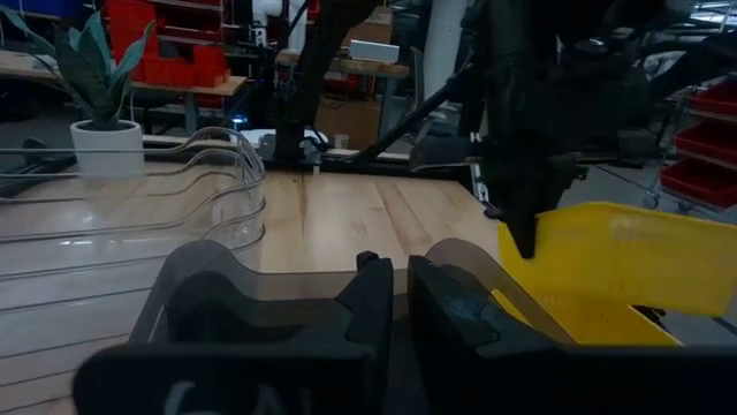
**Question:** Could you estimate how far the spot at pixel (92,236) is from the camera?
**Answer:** The camera is 0.439 metres from the spot at pixel (92,236).

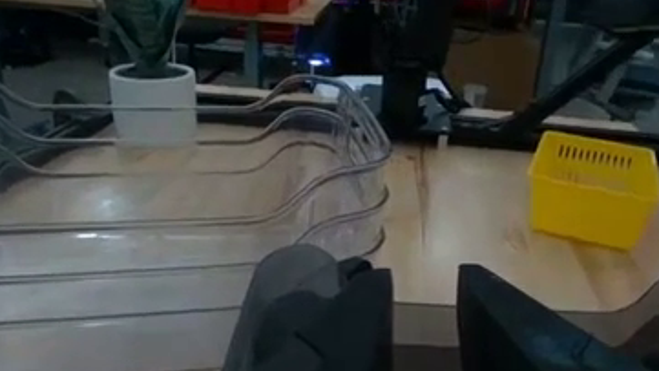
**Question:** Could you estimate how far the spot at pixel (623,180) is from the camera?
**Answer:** The camera is 0.612 metres from the spot at pixel (623,180).

